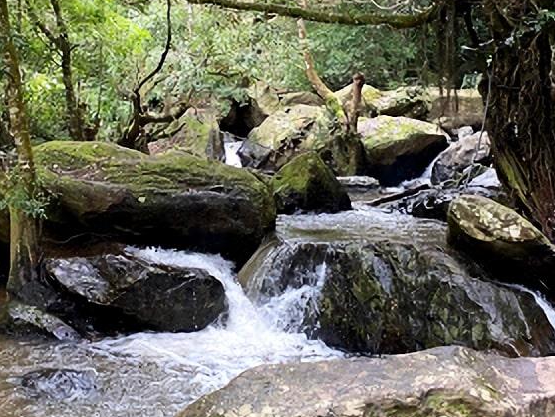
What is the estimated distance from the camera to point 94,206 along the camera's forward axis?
7.48 meters

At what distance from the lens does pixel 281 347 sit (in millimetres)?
6750

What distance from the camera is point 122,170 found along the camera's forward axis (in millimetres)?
8018

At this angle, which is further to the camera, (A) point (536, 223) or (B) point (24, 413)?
(A) point (536, 223)

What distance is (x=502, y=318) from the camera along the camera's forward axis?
6619mm

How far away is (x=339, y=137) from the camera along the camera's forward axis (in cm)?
1477

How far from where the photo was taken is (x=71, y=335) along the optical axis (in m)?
6.63

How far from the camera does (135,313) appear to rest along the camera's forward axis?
6.84 metres

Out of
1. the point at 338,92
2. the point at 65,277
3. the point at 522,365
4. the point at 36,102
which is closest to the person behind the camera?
the point at 522,365

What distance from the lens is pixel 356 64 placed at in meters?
19.9

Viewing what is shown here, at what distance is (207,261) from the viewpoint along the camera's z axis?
26.7 feet

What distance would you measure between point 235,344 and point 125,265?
140 centimetres

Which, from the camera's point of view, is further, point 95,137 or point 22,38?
point 95,137

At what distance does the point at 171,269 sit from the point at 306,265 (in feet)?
4.86

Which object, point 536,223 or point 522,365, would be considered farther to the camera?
point 536,223

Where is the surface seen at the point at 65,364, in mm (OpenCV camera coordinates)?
(-1878, 1378, 5947)

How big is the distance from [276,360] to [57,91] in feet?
18.7

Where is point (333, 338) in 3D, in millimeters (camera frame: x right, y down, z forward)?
(516, 1242, 6816)

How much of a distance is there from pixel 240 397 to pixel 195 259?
4.15 metres

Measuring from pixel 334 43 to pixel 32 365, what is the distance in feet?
52.2

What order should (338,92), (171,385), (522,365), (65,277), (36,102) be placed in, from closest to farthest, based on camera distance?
1. (522,365)
2. (171,385)
3. (65,277)
4. (36,102)
5. (338,92)

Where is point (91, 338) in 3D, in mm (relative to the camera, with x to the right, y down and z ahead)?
(-1846, 1286, 6667)

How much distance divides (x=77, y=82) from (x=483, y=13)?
6176 millimetres
